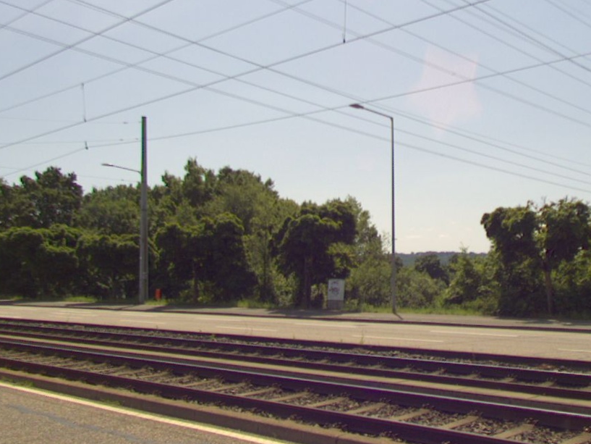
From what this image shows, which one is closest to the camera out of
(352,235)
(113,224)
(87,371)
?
(87,371)

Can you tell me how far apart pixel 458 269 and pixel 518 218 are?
29.5 ft

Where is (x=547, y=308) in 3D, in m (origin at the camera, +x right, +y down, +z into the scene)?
(9.47, 3.16, 26.14)

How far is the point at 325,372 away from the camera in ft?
36.8

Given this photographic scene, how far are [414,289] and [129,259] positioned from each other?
18135 mm

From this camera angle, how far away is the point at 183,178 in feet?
240

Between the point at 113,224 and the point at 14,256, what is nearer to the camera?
the point at 14,256

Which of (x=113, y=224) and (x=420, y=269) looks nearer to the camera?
(x=420, y=269)

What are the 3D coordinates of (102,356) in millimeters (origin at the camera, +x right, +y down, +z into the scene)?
(-3864, 2651, 14856)

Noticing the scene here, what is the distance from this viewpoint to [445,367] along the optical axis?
1173 cm

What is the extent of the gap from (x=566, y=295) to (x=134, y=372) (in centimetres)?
1840

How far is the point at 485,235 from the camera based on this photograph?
2796 centimetres

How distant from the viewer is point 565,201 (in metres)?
25.6

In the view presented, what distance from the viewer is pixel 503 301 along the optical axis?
88.1 feet

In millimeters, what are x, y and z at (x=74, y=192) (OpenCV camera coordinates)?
(-22541, -2841, 77151)

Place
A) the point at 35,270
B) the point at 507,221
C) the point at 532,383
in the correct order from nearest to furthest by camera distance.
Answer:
the point at 532,383
the point at 507,221
the point at 35,270

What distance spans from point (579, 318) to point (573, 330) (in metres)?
3.75

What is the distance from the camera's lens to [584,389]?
9825 millimetres

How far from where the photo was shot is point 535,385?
1027cm

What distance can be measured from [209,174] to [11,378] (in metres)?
59.5

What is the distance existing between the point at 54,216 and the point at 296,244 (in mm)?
47659

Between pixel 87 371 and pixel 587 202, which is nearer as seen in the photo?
pixel 87 371

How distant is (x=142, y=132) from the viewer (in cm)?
4678
